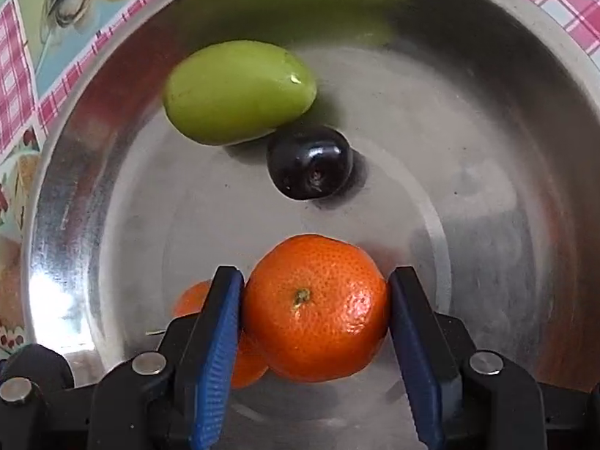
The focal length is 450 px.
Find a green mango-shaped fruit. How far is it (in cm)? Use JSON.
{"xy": [233, 92], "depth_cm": 14.3}
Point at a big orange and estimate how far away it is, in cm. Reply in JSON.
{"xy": [314, 314], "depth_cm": 10.1}
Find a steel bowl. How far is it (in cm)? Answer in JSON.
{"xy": [505, 178], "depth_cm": 13.3}
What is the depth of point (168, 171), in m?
0.181
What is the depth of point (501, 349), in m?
0.124
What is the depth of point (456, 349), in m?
0.081
